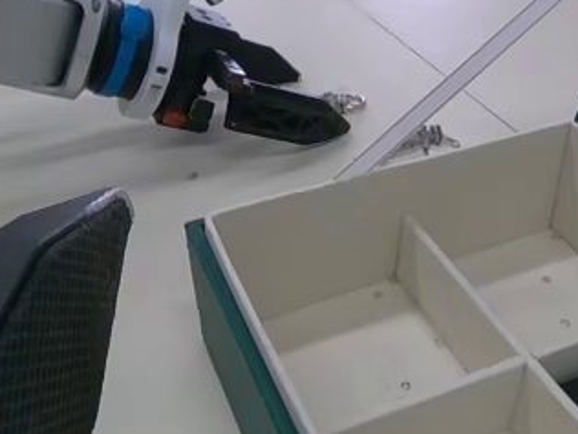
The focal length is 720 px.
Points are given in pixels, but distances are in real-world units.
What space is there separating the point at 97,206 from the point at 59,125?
0.359m

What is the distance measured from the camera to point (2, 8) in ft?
1.050

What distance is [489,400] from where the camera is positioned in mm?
229

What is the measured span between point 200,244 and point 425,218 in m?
0.097

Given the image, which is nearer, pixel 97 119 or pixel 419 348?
pixel 419 348

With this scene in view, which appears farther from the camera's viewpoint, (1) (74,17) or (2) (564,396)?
(1) (74,17)

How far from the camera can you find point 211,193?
0.368 m

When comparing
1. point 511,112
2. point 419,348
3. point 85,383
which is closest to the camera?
point 85,383

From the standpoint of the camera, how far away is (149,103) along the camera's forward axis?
1.221 ft

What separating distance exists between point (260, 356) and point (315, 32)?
1.186 ft

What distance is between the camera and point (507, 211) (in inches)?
12.13

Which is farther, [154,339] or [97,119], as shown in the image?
[97,119]

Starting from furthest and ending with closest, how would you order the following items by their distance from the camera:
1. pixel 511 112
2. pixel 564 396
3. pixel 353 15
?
pixel 353 15, pixel 511 112, pixel 564 396

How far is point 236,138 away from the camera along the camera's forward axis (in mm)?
409

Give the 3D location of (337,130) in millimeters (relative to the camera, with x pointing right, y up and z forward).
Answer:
(27, 48, 396)

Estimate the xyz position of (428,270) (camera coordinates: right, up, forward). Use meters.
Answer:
(0.054, -0.020, 0.277)

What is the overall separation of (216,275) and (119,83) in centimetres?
16.9

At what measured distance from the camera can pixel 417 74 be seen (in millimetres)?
463

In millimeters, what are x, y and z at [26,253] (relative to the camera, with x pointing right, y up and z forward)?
(-26, -4, 73)

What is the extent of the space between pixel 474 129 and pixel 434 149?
0.034 metres

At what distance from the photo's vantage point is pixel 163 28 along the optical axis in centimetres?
35.4

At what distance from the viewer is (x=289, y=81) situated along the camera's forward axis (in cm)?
41.8

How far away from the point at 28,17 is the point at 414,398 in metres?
0.242
